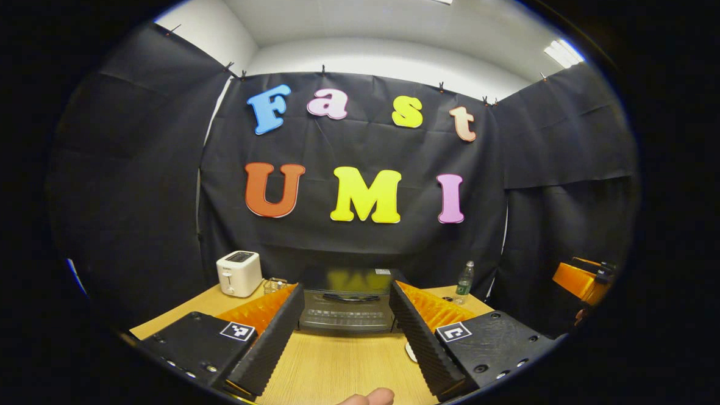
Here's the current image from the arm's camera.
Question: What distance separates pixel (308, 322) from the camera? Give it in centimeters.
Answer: 42.0

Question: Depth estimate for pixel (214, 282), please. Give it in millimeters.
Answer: 744

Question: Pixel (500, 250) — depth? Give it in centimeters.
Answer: 88.5

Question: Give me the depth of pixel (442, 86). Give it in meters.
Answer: 0.966

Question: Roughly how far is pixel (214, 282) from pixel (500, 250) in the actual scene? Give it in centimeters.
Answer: 160.9

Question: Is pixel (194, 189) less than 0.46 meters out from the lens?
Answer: No

